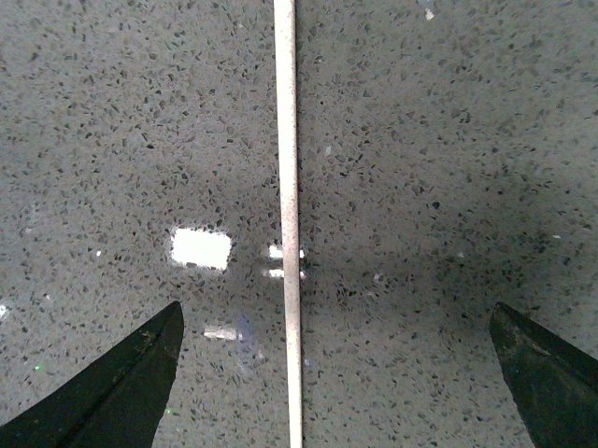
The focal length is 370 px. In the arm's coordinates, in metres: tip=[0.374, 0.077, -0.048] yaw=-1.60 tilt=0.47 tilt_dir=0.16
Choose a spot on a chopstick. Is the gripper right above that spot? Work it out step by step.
Chopstick: at (288, 225)
Spot straight below the gripper: (330, 277)
Error right in the image ≈ -0.017 m
Error up in the image ≈ 0.021 m
Image right, in the arm's axes = (cos(yaw), sin(yaw)) = (cos(-1.60), sin(-1.60)) = (-0.029, -1.000)
Image up, in the arm's axes = (-sin(yaw), cos(yaw)) = (1.000, -0.029)
Move = error right · image right + error up · image up = -0.017 · (-0.029, -1.000) + 0.021 · (1.000, -0.029) = (0.021, 0.016) m
Goal = tip + move = (0.374, 0.077) + (0.021, 0.016) = (0.395, 0.093) m
Distance to move = √(0.021² + 0.016²) = 0.026 m
Lined up (within 0.02 m)? 0.026 ≥ 0.02, so no
